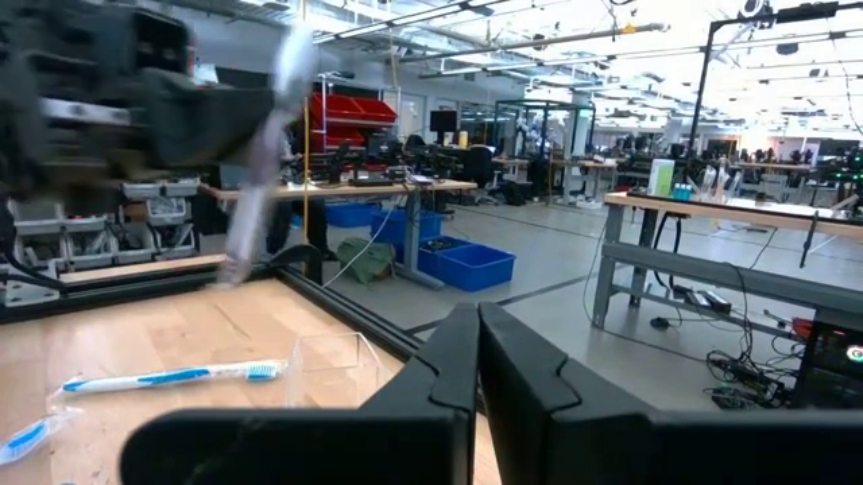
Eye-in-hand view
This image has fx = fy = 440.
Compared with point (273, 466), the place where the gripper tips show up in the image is higher.
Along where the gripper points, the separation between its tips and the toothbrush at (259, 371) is 268 mm.
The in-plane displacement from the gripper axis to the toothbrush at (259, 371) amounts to 187 mm left and 218 mm down.
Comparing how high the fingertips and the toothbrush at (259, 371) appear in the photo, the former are higher.
